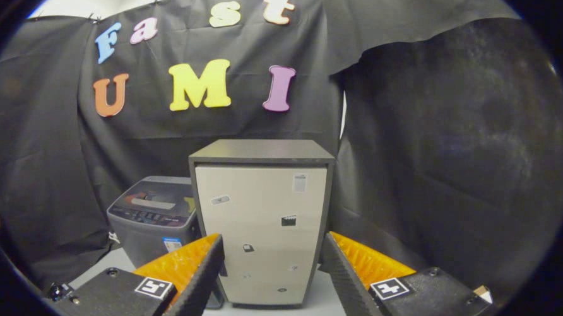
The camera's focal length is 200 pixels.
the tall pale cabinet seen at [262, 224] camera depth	21.6 inches.
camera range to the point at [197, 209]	20.3 inches.
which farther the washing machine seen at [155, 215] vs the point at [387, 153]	The point at [387, 153].
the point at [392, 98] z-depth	25.2 inches.
